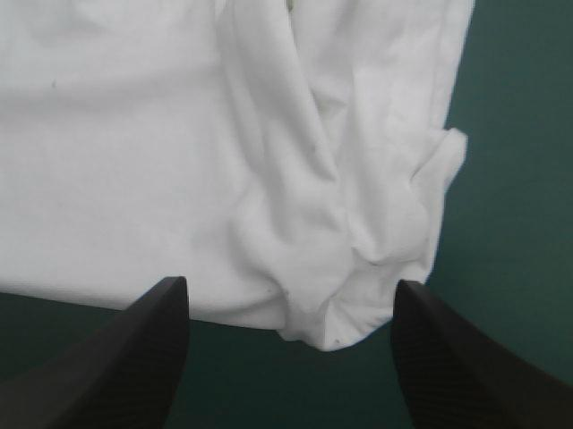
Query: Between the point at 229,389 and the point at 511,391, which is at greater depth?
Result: The point at 229,389.
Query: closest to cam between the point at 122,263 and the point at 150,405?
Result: The point at 150,405.
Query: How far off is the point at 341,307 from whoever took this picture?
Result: 260 mm.
